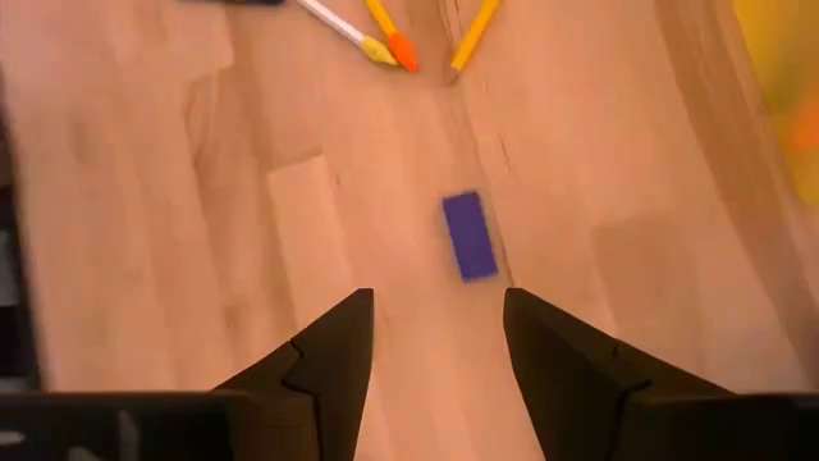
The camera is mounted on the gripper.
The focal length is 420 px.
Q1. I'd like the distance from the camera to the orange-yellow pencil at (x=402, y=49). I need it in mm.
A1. 243 millimeters

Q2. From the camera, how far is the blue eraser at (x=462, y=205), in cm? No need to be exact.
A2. 24 centimeters

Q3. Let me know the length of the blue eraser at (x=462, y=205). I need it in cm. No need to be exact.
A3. 5 centimeters

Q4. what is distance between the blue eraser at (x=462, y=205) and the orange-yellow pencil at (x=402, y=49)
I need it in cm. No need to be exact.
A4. 10 centimeters

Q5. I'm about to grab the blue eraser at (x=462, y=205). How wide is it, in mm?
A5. 19 millimeters

